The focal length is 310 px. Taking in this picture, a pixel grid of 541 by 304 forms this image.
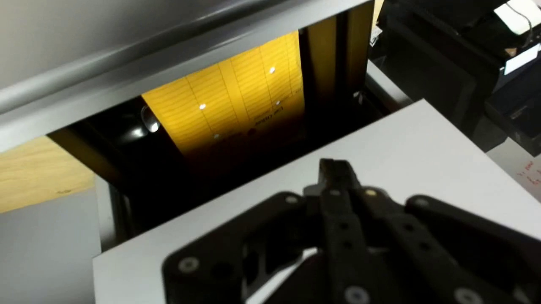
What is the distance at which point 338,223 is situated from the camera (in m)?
0.098

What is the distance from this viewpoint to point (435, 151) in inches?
12.08

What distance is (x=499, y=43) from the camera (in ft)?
2.179

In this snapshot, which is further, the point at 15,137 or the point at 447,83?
the point at 447,83

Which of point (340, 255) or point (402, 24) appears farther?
point (402, 24)

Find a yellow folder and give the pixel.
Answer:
(241, 93)

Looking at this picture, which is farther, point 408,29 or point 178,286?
point 408,29

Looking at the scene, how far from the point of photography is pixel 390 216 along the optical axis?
0.337 feet

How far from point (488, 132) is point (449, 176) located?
0.626m

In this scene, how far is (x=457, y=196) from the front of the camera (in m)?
0.281

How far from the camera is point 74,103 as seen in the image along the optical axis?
18.3 cm

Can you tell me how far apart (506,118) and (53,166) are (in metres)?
0.979

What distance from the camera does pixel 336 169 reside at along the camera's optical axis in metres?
0.149

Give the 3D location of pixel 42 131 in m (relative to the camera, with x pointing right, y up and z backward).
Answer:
(-0.139, 0.013, -0.188)

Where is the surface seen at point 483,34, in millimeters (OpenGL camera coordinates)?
(466, 264, -689)

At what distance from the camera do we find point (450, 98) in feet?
2.630

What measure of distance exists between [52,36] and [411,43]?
0.845 metres

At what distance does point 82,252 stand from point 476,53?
96.9cm
